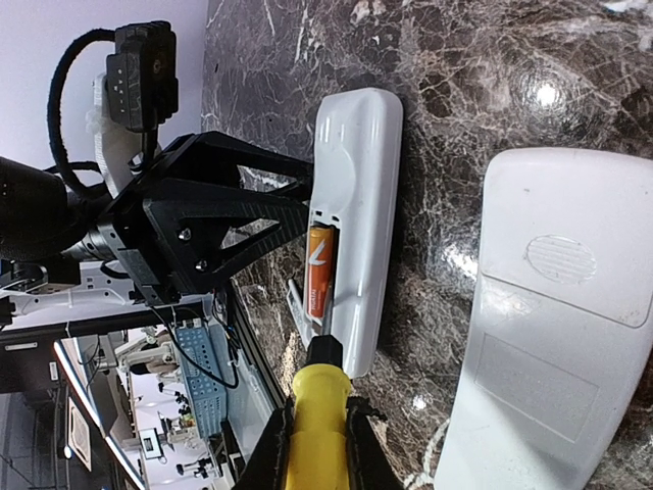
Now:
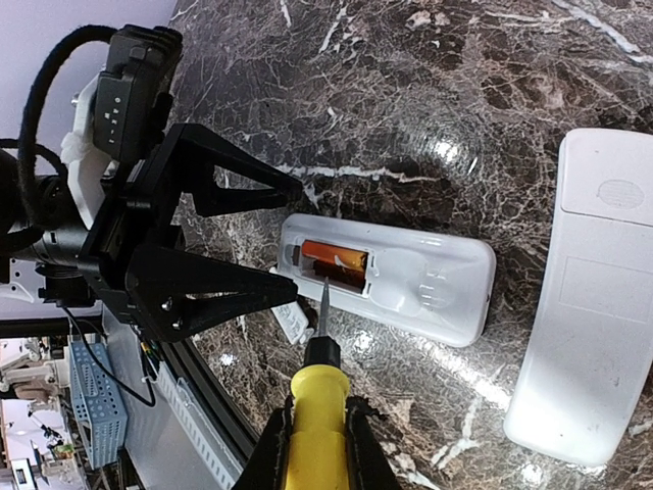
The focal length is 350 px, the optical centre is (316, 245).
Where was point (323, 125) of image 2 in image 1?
[305, 142]
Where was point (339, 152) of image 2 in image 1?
hidden
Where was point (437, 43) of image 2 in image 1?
[377, 39]
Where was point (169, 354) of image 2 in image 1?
[244, 343]
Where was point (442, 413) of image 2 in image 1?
[408, 444]
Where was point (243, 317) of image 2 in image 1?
[280, 319]
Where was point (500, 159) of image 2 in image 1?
[442, 184]
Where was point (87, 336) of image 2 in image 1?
[193, 321]
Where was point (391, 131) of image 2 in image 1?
hidden
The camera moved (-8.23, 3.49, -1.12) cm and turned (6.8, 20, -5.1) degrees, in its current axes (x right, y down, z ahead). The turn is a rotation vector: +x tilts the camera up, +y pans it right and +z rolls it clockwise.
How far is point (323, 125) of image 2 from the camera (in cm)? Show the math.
Match in image 1: (305, 142)
Lens distortion: small
Corrected for the turn = (305, 142) rotated by (-6.8, -20, 5.1) degrees = (186, 174)
Parallax in x = 186 − 323 = -137 px
Pixels from centre = 186 − 316 = -130 px
Depth = (focal length × move right − pixels from centre × move ahead) ÷ parallax = (350 × (-8.23) − (-130) × (-1.12)) ÷ (-137) = (-2880.5 − 145.6) ÷ (-137) = -3026.1 ÷ (-137) = 22.1 cm
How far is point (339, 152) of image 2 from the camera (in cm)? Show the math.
Match in image 1: hidden, so can't triangulate
Estimated depth ≈ 21.1 cm
